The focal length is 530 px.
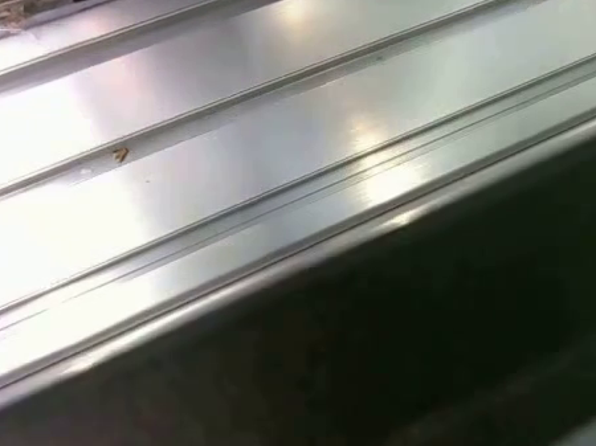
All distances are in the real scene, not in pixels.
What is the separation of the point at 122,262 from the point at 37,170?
45 millimetres

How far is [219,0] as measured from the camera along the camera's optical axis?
0.214 m

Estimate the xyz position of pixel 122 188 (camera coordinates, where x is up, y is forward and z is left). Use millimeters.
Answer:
(12, 194, 63)

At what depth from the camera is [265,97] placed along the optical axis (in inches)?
8.14

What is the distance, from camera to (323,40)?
0.216 metres

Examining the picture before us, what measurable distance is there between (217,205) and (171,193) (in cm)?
1.7

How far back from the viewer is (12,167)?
0.191 m

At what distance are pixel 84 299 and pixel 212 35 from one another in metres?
0.112

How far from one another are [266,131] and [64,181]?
0.247ft

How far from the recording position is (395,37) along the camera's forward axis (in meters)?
0.218

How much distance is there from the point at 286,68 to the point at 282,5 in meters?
0.027

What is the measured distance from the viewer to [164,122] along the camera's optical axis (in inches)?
7.91

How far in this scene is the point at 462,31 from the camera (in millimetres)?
221

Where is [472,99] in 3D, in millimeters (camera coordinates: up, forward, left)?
(50, 213, -71)

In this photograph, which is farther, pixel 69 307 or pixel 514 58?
pixel 514 58

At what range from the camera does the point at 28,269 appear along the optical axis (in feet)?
0.602

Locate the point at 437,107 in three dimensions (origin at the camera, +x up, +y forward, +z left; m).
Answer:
(0.046, 0.211, -0.056)

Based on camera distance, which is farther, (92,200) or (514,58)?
(514,58)

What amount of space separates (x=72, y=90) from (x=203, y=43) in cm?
5.2

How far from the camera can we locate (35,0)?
20.1 centimetres
